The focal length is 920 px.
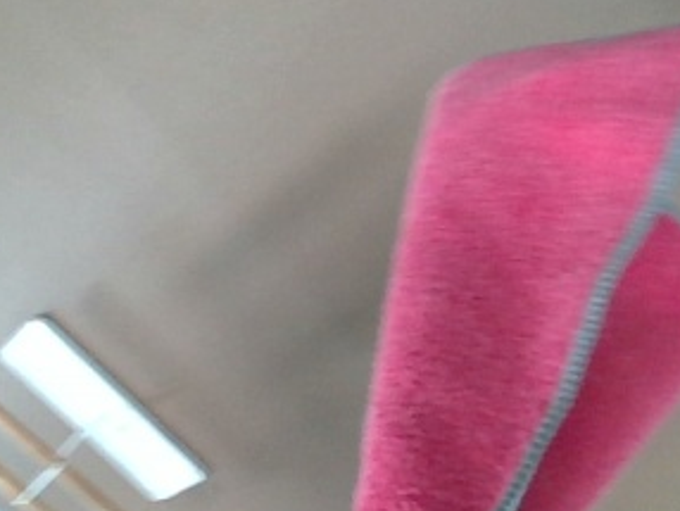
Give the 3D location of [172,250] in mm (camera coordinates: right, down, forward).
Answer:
(-147, -2, 824)

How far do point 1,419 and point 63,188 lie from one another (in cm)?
44.6

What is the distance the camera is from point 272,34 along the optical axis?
0.646 meters

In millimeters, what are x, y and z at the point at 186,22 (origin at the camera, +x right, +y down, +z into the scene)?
(-107, -161, 674)

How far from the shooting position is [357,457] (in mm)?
871

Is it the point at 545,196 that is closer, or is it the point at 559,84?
the point at 545,196

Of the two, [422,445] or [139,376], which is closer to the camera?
[422,445]

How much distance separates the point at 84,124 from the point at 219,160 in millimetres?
131

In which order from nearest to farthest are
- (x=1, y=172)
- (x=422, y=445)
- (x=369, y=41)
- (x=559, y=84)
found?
(x=422, y=445) < (x=559, y=84) < (x=369, y=41) < (x=1, y=172)

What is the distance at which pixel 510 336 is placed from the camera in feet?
0.622

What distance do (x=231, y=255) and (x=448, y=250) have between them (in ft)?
1.948

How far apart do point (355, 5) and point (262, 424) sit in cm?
45.8

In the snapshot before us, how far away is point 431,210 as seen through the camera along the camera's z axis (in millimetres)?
218

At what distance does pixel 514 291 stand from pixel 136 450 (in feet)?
3.054

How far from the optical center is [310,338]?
0.805 metres

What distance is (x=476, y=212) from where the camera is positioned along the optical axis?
0.696 feet

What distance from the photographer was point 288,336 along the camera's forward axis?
81.5cm

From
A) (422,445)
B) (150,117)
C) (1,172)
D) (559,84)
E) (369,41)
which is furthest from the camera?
(1,172)

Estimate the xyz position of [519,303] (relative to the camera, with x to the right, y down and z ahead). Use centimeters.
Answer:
(3.8, 1.0, 19.4)

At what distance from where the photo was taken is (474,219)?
21.1 cm

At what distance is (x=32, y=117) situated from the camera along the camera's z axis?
81.0 cm

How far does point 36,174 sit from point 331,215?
30.3 cm

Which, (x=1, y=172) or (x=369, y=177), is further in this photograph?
(x=1, y=172)
